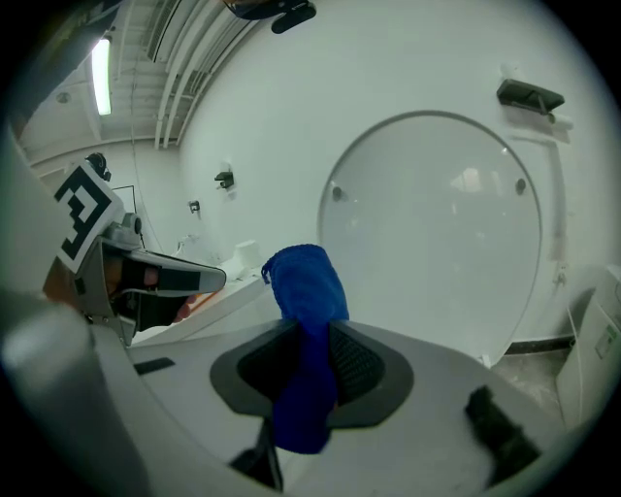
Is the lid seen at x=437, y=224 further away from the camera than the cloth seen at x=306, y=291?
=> yep
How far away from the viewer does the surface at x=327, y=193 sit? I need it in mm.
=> 229
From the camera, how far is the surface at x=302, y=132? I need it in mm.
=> 612
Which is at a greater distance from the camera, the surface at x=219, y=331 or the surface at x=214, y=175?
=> surface at x=214, y=175
